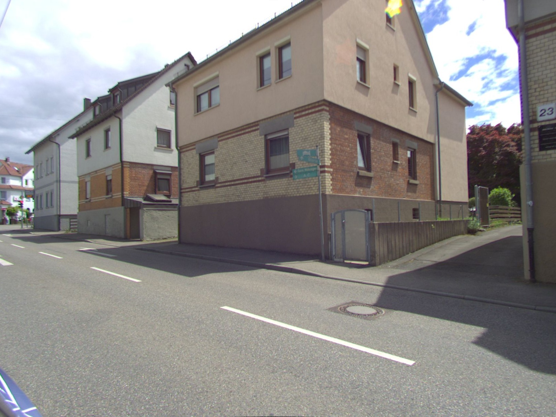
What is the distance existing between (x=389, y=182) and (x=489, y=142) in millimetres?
18088

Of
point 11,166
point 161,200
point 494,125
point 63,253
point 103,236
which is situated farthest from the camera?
point 11,166

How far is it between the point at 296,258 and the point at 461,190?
13.8 meters

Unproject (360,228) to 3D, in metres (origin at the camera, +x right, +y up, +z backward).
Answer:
(2.29, -0.54, -9.60)

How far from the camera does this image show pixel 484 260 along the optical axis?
9.11 meters

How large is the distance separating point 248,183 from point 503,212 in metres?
15.5

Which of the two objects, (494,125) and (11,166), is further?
(11,166)

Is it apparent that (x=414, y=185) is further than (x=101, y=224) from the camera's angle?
No

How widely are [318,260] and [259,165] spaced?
172 inches

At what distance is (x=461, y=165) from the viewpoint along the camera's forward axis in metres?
19.8

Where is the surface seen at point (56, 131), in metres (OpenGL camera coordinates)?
(-19.76, 6.68, -30.81)

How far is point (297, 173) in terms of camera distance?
409 inches

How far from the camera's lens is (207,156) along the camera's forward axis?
604 inches

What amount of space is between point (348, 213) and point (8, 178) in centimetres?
8625

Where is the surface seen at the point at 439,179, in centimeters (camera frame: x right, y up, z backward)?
(793, 139, -1704)

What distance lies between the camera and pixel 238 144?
1327 cm

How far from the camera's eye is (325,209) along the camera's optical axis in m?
10.4

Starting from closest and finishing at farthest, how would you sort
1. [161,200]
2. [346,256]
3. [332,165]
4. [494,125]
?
[346,256] → [332,165] → [161,200] → [494,125]

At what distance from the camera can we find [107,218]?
22.5 metres

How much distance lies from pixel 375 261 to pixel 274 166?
5218 mm

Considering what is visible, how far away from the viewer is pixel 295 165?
1127cm

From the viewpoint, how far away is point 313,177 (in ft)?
35.2

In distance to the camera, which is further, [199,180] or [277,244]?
[199,180]
